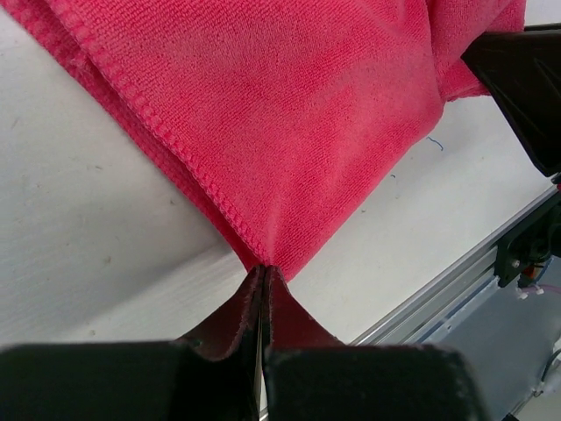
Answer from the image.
Q: lateral offset of the pink towel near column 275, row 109 from the end effector's fingertips. Give it in centimetres.

I'd say 0.4 cm right.

Measured only along the gripper's pointing direction, how far away from the fingertips is the pink towel (centimetres)?

That'd be 5.5 cm.

